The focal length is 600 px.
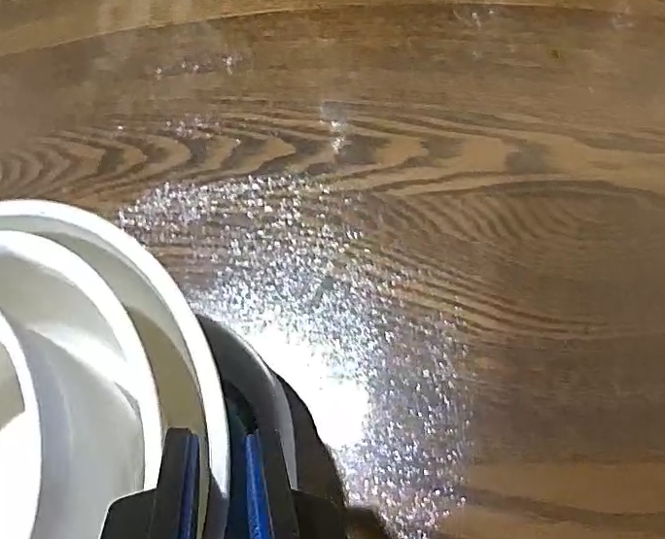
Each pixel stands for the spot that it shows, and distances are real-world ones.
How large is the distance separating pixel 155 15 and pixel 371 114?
135mm

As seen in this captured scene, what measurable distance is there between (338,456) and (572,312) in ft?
0.287

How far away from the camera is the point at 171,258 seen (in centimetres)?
21.3

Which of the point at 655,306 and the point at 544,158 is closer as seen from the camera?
the point at 655,306

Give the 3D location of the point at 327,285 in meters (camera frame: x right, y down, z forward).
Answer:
(-0.002, 0.005, 0.200)

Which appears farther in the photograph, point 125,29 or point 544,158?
point 125,29

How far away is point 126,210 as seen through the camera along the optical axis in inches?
8.90

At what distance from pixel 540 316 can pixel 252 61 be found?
16.0 centimetres

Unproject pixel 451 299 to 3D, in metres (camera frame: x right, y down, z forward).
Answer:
(0.039, 0.009, 0.192)

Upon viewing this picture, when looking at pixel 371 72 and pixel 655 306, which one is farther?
pixel 371 72

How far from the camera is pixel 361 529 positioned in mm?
164

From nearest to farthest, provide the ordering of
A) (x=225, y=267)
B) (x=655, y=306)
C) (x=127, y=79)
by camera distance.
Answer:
(x=655, y=306) < (x=225, y=267) < (x=127, y=79)

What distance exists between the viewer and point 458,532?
0.526ft

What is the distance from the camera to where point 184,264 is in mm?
211

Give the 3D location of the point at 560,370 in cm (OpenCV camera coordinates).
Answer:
(7.2, 3.0, 17.7)

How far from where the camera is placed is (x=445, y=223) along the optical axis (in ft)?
0.667

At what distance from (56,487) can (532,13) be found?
255 millimetres

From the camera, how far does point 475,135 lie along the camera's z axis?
0.218m

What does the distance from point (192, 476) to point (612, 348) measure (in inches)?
5.50

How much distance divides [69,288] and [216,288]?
82mm

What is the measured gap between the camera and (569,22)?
0.776 ft

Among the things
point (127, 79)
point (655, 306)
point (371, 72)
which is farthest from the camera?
point (127, 79)

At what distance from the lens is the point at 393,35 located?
0.246 metres
